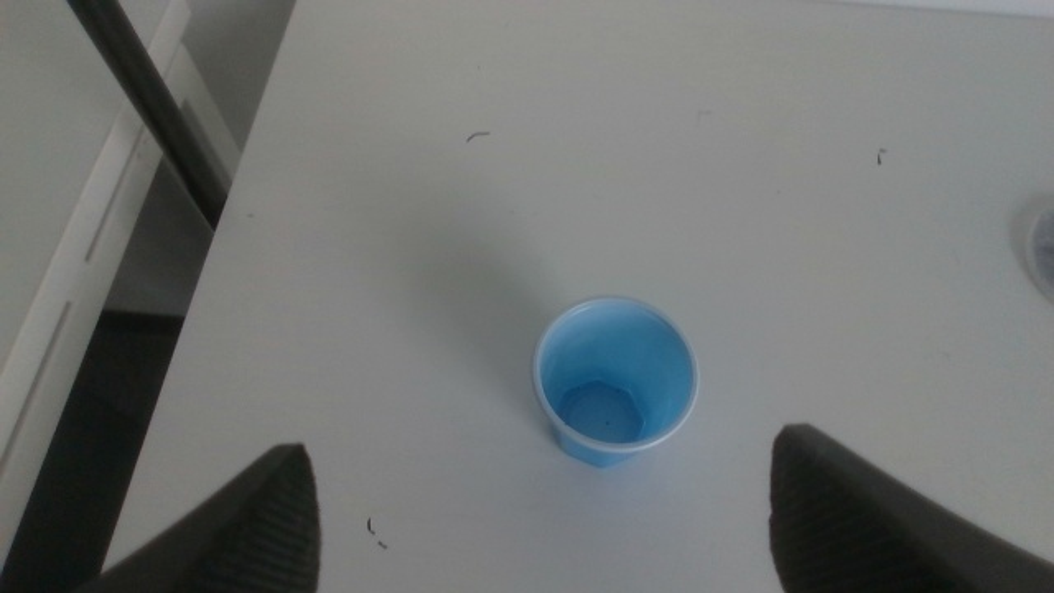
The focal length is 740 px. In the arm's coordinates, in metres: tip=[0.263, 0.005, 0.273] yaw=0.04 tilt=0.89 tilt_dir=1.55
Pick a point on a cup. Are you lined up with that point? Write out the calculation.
Cup: pixel (615, 382)
Spot straight below the gripper: below the image
Offset right in the image: about 0.059 m
Offset up in the image: about 0.125 m
Image right, in the arm's axes = (cos(yaw), sin(yaw)) = (cos(0.04), sin(0.04)) = (0.999, 0.040)
Image up, in the arm's axes = (-sin(yaw), cos(yaw)) = (-0.040, 0.999)
Move = offset right * image right + offset up * image up = 0.059 * (0.999, 0.040) + 0.125 * (-0.040, 0.999) = (0.054, 0.127) m
Goal = tip + move = (0.263, 0.005) + (0.054, 0.127) = (0.317, 0.132) m
Length of the move = sqrt(0.054^2 + 0.127^2) = 0.138 m
Lined up (within 0.02 m)? 0.138 >= 0.02, so no
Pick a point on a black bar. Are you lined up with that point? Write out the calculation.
Black bar: pixel (157, 107)
Spot straight below the gripper: below the image
Offset right in the image: about -0.183 m
Offset up in the image: about 0.254 m
Image right, in the arm's axes = (cos(yaw), sin(yaw)) = (cos(0.04), sin(0.04)) = (0.999, 0.040)
Image up, in the arm's axes = (-sin(yaw), cos(yaw)) = (-0.040, 0.999)
Move = offset right * image right + offset up * image up = -0.183 * (0.999, 0.040) + 0.254 * (-0.040, 0.999) = (-0.193, 0.246) m
Goal = tip + move = (0.263, 0.005) + (-0.193, 0.246) = (0.070, 0.251) m
Length of the move = sqrt((-0.193)^2 + 0.246^2) = 0.313 m
Lined up (within 0.02 m)? 0.313 >= 0.02, so no
